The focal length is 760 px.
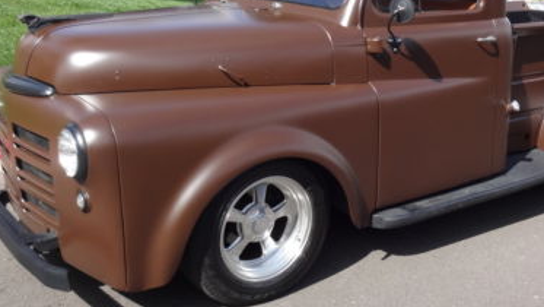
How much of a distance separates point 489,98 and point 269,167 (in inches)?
63.0

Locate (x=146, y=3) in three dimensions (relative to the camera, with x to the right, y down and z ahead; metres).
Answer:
(-1.80, -2.16, 11.07)

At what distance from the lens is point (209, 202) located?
11.1ft

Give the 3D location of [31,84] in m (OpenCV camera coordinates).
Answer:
(-1.10, -0.32, 3.59)

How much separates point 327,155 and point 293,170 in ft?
0.59

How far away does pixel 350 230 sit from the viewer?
472 cm

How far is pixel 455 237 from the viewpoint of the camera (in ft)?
15.2

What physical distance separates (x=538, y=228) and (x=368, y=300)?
5.13 feet

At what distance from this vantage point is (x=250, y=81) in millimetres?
3644

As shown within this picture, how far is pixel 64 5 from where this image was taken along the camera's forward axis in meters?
10.2

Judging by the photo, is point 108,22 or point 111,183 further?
point 108,22

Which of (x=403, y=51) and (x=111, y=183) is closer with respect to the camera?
(x=111, y=183)

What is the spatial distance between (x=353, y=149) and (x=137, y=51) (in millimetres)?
1181

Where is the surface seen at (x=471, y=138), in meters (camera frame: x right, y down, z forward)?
(1.18, -0.09, 4.38)

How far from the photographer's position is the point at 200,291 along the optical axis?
12.7ft

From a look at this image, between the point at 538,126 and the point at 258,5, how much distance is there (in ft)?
7.05

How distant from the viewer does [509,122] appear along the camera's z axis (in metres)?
4.86

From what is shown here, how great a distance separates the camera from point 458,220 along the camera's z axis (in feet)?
16.1

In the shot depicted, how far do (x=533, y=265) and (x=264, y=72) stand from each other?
6.30 ft

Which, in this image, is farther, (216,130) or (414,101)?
(414,101)

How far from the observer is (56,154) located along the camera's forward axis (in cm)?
339
